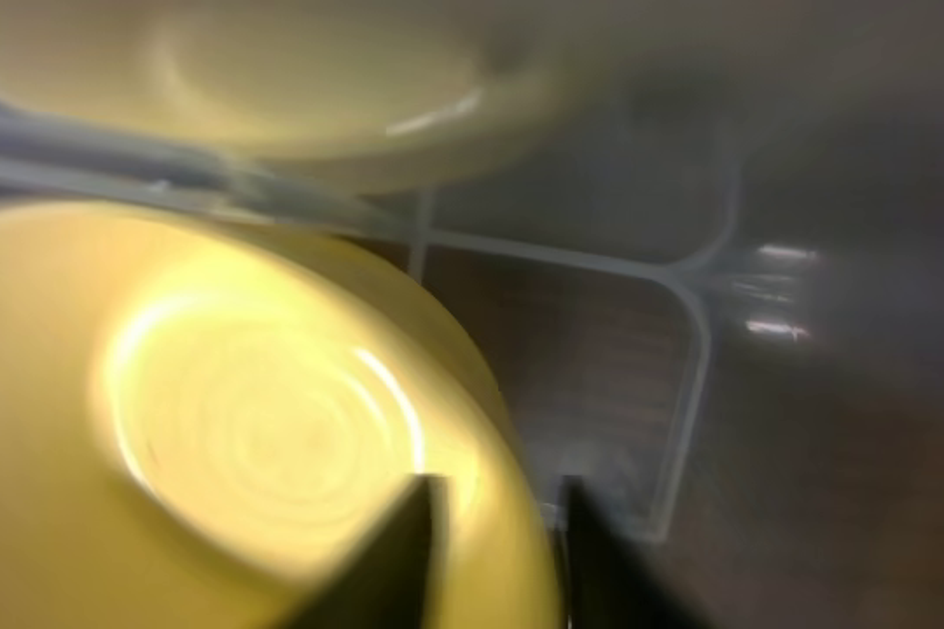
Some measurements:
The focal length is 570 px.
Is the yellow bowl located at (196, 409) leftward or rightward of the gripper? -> Left, no doubt.
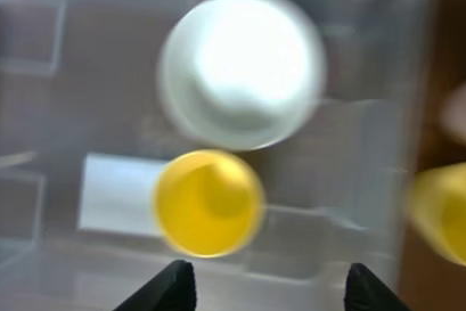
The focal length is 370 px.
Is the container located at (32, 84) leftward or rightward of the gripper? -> Left, no doubt.
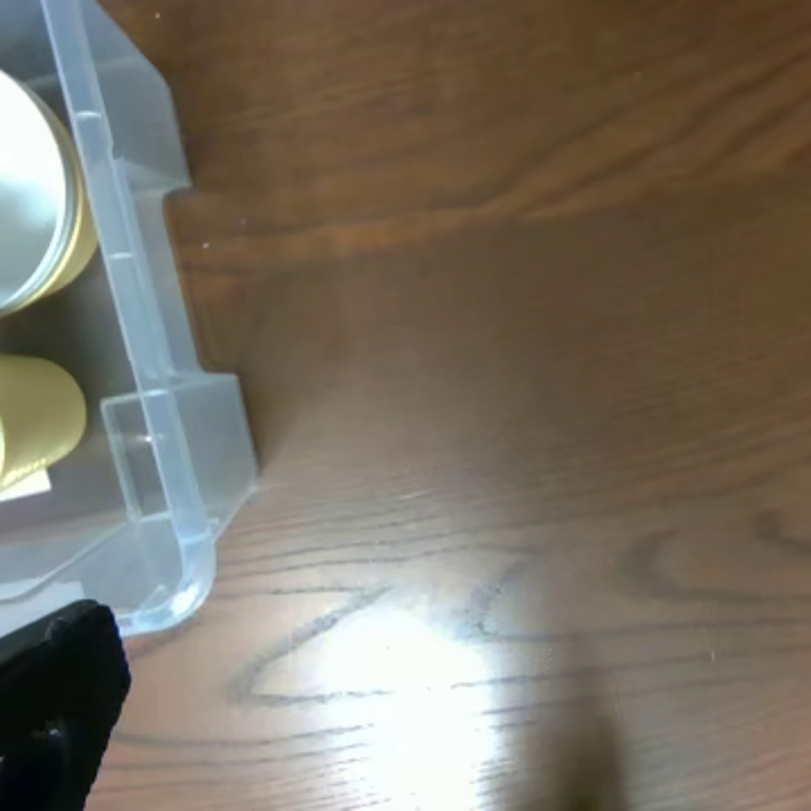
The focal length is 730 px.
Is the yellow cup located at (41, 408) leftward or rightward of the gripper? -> Left, no doubt.
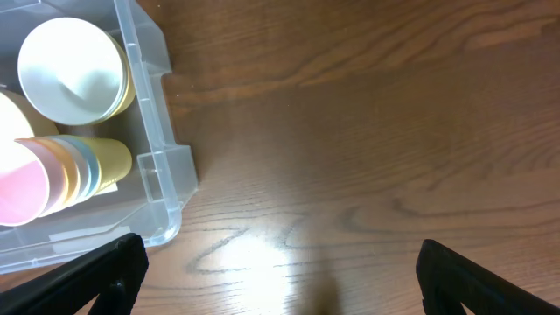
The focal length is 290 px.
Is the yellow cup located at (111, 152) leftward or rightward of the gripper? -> Left, no doubt.
